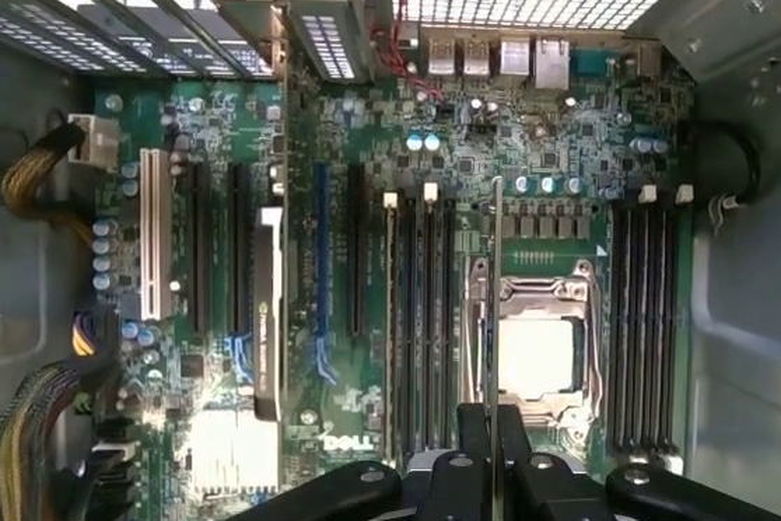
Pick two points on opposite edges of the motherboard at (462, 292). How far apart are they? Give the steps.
Real span ≈ 30.5 cm
Edge pixels: (121, 316), (688, 277)
Apparent span = √((688 - 121)² + (316 - 277)²) = 568 px
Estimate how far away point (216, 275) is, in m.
0.290
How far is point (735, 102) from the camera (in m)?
0.268
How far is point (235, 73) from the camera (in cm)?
27.5
